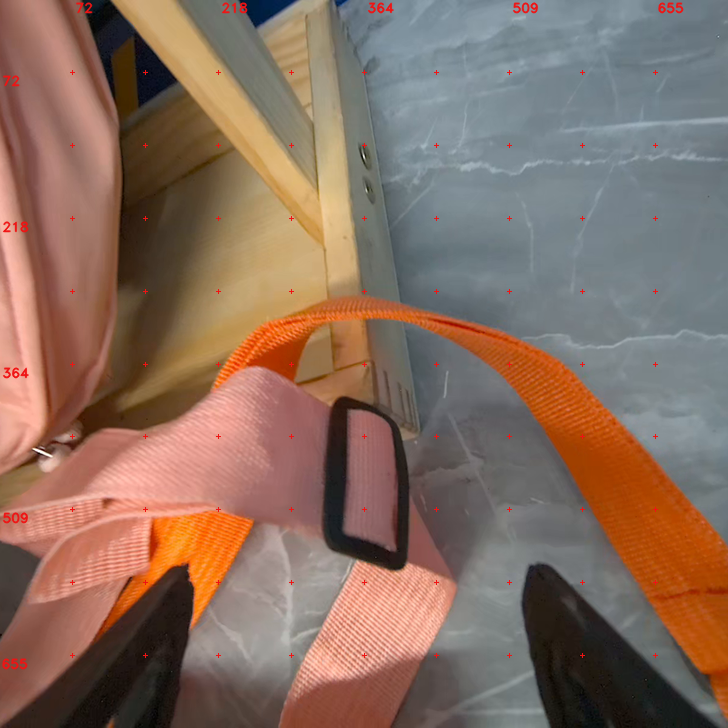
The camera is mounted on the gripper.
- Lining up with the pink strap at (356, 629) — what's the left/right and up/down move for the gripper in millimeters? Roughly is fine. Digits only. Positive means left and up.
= 2, -72
